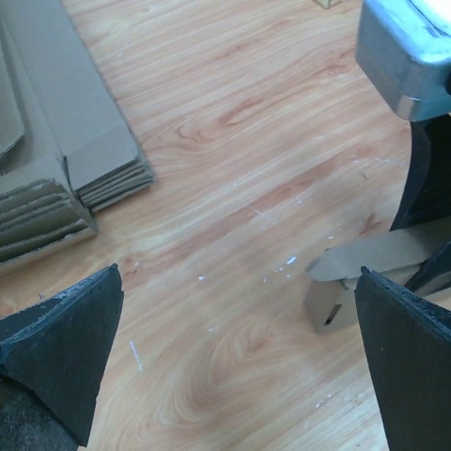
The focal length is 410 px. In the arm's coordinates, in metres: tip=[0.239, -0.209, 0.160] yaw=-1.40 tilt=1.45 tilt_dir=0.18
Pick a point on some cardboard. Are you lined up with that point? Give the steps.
Cardboard: at (392, 253)
Spot straight below the gripper: (239, 369)
Error right in the image ≈ 0.084 m
Error up in the image ≈ 0.043 m
Image right, in the arm's axes = (cos(yaw), sin(yaw)) = (cos(-1.40), sin(-1.40)) = (0.170, -0.985)
Image up, in the arm's axes = (-sin(yaw), cos(yaw)) = (0.985, 0.170)
Move = error right × image right + error up × image up = 0.084 × (0.170, -0.985) + 0.043 × (0.985, 0.170) = (0.057, -0.075) m
New position = tip + move = (0.239, -0.209) + (0.057, -0.075) = (0.296, -0.284) m
Distance to move = √(0.057² + (-0.075)²) = 0.094 m
Lined up (within 0.02 m)? 0.094 ≥ 0.02, so no
